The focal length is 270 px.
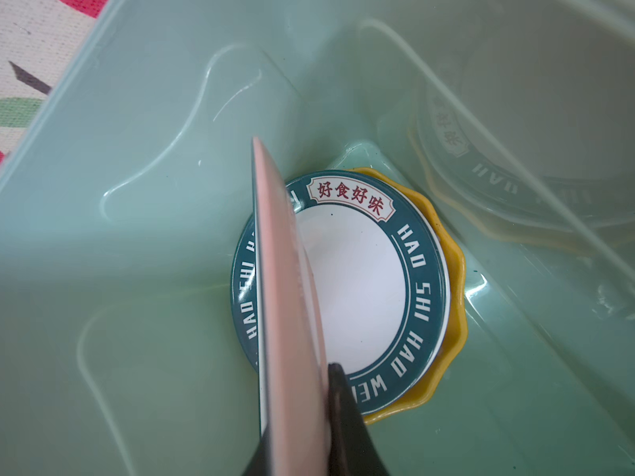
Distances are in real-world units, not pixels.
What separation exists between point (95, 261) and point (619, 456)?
1.174 feet

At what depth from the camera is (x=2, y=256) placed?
0.472 ft

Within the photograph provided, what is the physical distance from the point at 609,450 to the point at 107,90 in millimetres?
347

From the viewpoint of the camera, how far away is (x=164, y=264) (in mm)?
218

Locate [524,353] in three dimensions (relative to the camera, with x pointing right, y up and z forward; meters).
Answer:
(0.148, -0.077, 0.197)

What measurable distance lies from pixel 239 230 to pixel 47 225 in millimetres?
130

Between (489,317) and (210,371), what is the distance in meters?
0.22

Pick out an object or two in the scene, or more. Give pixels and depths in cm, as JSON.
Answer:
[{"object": "yellow scalloped plate", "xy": [458, 288], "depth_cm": 19.2}, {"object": "teal-rimmed plate", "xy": [419, 288], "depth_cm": 19.2}]

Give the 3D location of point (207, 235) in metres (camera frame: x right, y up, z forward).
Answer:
(-0.097, 0.002, 0.235)

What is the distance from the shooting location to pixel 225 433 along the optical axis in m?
0.19

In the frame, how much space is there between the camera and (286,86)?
0.17m

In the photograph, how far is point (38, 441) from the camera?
0.13 m

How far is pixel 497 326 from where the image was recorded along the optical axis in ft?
0.67

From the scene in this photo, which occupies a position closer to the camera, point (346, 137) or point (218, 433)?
point (218, 433)

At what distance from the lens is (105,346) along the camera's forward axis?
0.545 feet

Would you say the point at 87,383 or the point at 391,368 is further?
the point at 391,368

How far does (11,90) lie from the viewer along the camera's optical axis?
0.685ft

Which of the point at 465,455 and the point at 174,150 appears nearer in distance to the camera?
the point at 174,150
